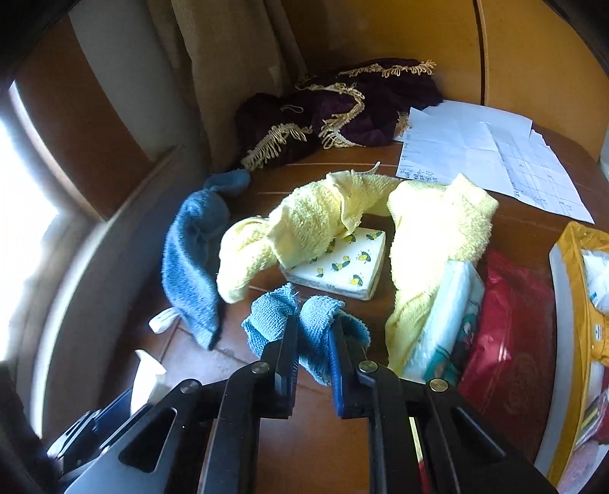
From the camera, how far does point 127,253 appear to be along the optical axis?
232 mm

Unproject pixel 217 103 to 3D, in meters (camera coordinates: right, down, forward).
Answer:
(-0.131, -0.223, 0.256)

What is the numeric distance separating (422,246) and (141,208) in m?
0.310

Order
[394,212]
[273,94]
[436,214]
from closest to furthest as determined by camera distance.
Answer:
[436,214]
[394,212]
[273,94]

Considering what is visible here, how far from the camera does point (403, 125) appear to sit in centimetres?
30.6

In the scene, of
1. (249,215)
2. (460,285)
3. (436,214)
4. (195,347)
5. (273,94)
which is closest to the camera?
(460,285)

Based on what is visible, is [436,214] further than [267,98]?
No

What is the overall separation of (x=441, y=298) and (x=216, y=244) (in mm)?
220

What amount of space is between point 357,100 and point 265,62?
0.199 metres

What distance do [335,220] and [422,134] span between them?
253 mm

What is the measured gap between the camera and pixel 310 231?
0.150 meters

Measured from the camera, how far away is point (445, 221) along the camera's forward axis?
0.422ft

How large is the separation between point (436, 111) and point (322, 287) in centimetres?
40.1

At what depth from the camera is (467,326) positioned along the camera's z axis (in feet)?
0.359

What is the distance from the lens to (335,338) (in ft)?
0.328

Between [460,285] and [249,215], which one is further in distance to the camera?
[249,215]

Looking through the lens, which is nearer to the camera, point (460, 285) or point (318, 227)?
point (460, 285)

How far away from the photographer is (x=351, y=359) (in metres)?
0.087

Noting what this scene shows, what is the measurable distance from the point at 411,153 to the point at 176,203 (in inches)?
13.24

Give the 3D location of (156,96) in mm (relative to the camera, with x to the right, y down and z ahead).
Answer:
(-226, -243, 222)

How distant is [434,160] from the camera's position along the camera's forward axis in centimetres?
24.5

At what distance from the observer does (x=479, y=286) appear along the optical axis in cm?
11.9

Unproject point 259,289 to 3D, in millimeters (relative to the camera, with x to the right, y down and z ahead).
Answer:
(-46, 25, 204)
